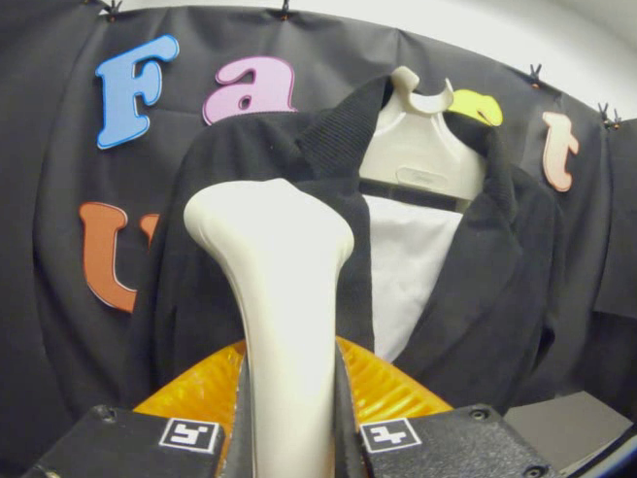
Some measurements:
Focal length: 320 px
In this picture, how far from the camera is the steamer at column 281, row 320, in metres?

0.119

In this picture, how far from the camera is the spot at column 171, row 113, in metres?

0.659

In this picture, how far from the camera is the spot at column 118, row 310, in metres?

0.669

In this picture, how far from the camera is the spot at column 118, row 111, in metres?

0.638

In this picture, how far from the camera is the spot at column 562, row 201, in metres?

0.754

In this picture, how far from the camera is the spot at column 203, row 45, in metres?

0.660

